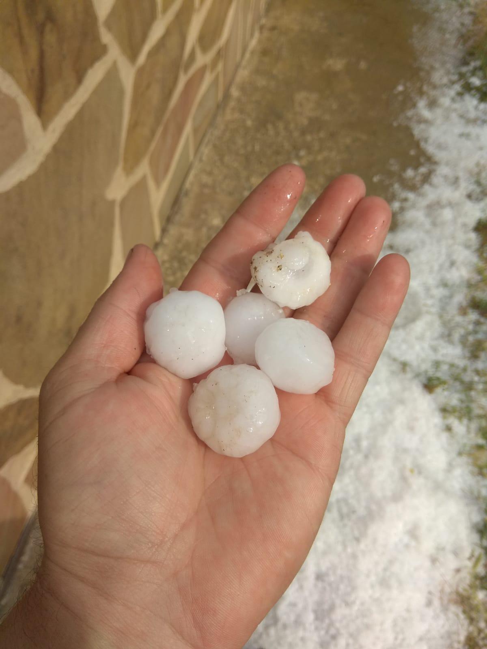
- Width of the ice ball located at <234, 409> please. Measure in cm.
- Roughly 3.2 cm.
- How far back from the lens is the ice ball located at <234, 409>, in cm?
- Roughly 24.7 cm.
